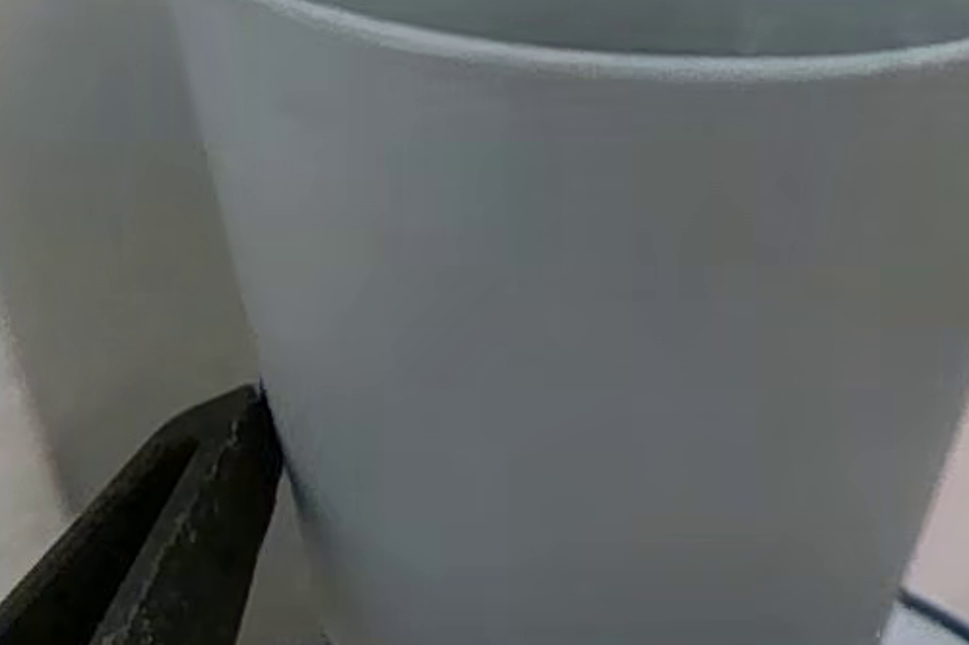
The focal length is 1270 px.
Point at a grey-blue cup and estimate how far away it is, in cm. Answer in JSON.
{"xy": [636, 353], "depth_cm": 9.5}
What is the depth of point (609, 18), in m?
0.145
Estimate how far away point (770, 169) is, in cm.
8.4
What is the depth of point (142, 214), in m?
0.130
